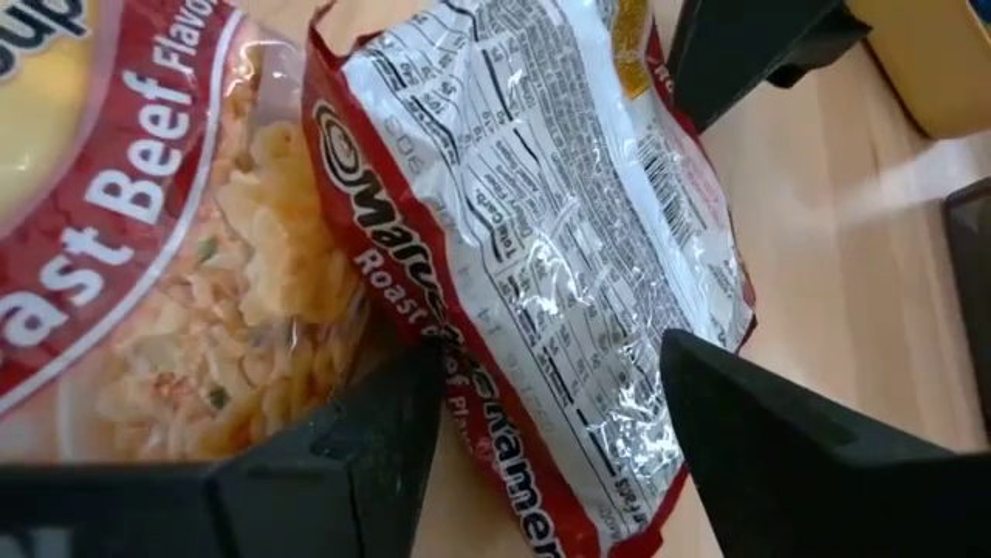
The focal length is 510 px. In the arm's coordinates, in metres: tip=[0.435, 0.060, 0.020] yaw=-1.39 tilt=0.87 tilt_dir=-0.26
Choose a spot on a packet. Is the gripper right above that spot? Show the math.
Packet: at (528, 217)
Where the gripper would land: (542, 365)
Offset right in the picture ≈ -0.017 m
Offset up in the picture ≈ 0.019 m
Picture right, in the arm's axes = (cos(yaw), sin(yaw)) = (cos(-1.39), sin(-1.39)) = (0.180, -0.984)
Picture up, in the arm's axes = (-sin(yaw), cos(yaw)) = (0.984, 0.180)
Move = offset right × picture right + offset up × picture up = -0.017 × (0.180, -0.984) + 0.019 × (0.984, 0.180) = (0.016, 0.020) m
New position = tip + move = (0.435, 0.060) + (0.016, 0.020) = (0.451, 0.080) m
Distance to move = √(0.016² + 0.020²) = 0.026 m
Lined up (within 0.02 m)? 0.026 ≥ 0.02, so no
